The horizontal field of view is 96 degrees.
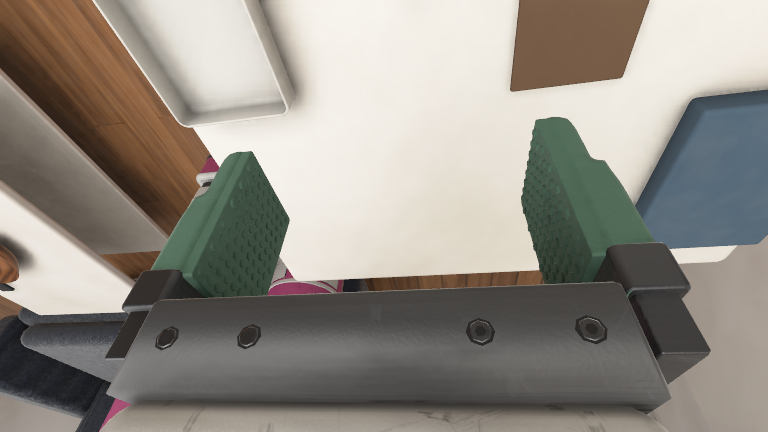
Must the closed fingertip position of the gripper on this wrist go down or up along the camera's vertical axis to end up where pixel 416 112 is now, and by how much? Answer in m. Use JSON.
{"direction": "up", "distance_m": 0.093}

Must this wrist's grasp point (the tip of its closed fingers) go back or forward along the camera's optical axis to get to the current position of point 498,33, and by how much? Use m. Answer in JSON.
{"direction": "forward", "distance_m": 0.173}

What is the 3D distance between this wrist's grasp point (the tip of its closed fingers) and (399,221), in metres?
0.368

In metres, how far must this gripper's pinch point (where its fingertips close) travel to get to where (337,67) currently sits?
0.244

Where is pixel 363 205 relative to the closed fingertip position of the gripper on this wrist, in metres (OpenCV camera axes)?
(-0.031, 0.000, 0.346)

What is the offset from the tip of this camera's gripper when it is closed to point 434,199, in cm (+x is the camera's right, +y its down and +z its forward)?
(6.3, -0.7, 33.0)

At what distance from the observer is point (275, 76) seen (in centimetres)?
31.2

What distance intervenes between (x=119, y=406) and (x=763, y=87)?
113.3cm

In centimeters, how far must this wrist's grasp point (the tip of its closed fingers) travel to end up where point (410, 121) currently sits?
25.9

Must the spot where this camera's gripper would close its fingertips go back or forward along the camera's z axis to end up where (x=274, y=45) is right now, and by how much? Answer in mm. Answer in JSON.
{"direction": "forward", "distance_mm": 182}

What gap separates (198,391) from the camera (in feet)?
0.203

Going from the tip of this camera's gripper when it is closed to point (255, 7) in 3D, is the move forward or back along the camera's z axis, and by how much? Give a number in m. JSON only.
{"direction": "forward", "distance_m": 0.152}

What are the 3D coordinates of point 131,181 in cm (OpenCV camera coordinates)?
(-111.8, -15.3, 155.1)

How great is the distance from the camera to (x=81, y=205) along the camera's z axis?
1.419 metres

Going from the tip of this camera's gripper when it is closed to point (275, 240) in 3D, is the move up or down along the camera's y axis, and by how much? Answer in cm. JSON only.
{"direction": "down", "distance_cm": 2.4}

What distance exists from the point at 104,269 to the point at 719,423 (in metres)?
2.361

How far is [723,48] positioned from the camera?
304 mm

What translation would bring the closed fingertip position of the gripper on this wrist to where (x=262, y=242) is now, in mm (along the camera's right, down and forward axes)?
(-47, 24, -5)

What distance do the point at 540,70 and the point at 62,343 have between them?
2.605 meters

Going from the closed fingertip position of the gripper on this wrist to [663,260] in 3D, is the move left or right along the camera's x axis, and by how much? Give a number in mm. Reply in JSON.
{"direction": "right", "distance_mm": 52}
